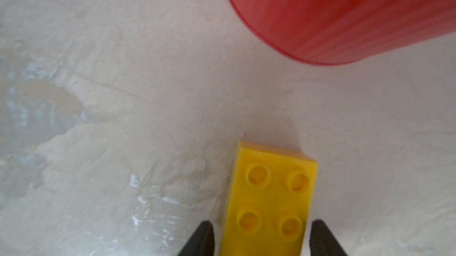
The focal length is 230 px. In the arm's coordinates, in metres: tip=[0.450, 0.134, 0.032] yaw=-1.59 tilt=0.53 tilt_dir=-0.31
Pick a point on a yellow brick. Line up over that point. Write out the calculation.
Yellow brick: pixel (271, 186)
Going straight down, the gripper lands at: (263, 237)
Gap right in the image ≈ 0.003 m
Gap up in the image ≈ 0.020 m
Image right, in the arm's axes = (cos(yaw), sin(yaw)) = (cos(-1.59), sin(-1.59)) = (-0.019, -1.000)
Image up, in the arm's axes = (-sin(yaw), cos(yaw)) = (1.000, -0.019)
Move = gap right · image right + gap up · image up = 0.003 · (-0.019, -1.000) + 0.020 · (1.000, -0.019) = (0.020, -0.003) m
Goal = tip + move = (0.450, 0.134) + (0.020, -0.003) = (0.470, 0.131) m
Length of the move = √(0.020² + (-0.003)²) = 0.02022 m
Lined up to begin with (within 0.02 m)? 0.02022 ≥ 0.02, so no
